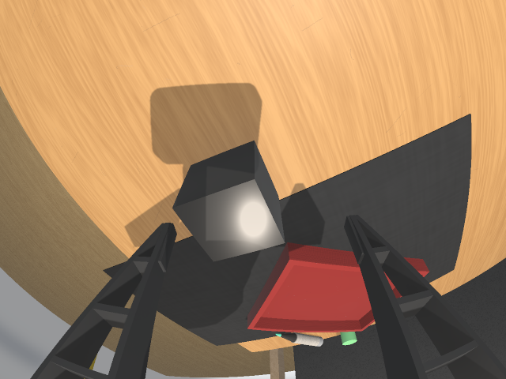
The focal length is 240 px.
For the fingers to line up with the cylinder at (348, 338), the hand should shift 14.9 cm to the right.
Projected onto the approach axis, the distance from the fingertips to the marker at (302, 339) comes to 5.4 cm.
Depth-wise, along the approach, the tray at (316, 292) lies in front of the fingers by 6.6 cm.
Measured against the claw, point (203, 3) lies left.
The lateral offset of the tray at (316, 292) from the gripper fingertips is 7.2 cm to the right.
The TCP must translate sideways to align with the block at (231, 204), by 1.5 cm to the left.
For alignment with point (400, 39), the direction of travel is right.
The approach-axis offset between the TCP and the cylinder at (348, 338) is 4.3 cm.
